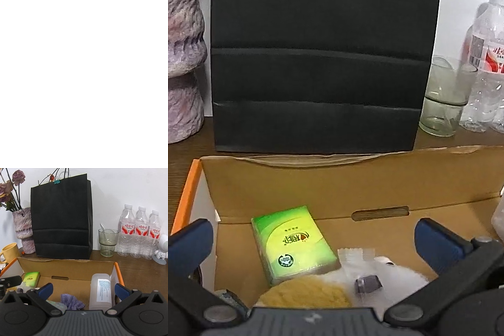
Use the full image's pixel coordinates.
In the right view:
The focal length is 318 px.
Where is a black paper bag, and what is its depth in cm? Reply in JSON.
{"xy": [325, 25], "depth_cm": 32.6}
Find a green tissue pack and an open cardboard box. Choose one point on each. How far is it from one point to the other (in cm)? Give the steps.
Green tissue pack: pixel (296, 243), depth ≈ 23.3 cm
Open cardboard box: pixel (359, 186), depth ≈ 27.5 cm
Gap in the image plane ≈ 6.5 cm
Depth gap = 27.5 - 23.3 = 4.2 cm
Straight-line distance = sqrt(gap in the image plane^2 + depth gap^2) = sqrt(6.5^2 + 4.2^2) = 7.7 cm
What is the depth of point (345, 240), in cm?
26.6
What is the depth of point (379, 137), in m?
0.389
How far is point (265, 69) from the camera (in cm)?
34.4
